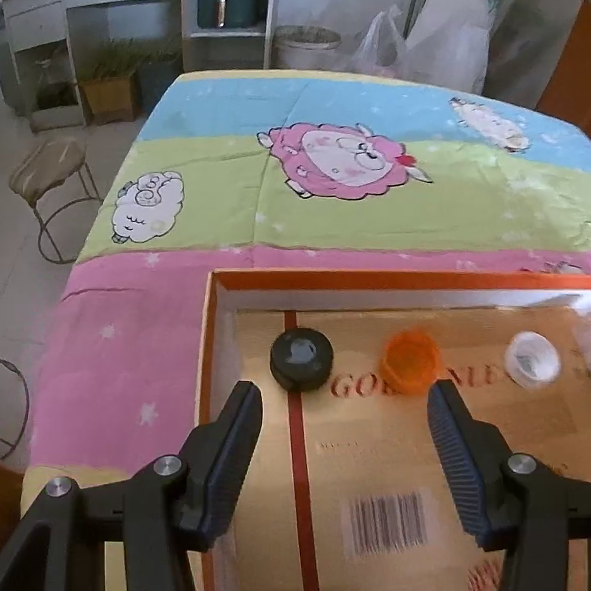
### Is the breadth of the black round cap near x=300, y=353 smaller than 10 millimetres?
no

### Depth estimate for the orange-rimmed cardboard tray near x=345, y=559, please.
131 millimetres

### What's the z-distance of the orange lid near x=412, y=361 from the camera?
184 millimetres

